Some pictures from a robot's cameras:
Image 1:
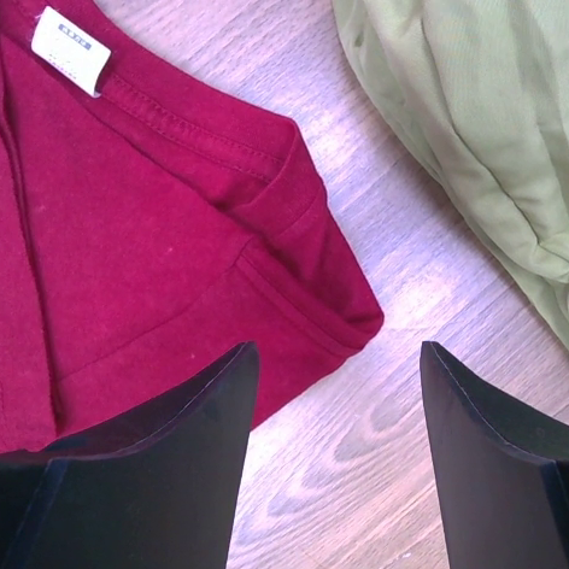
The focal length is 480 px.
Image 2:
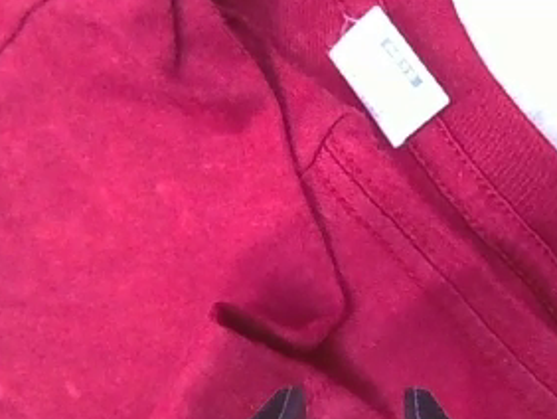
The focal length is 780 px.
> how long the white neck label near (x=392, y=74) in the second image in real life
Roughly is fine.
3 cm
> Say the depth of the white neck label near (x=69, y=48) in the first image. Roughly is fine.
18 cm
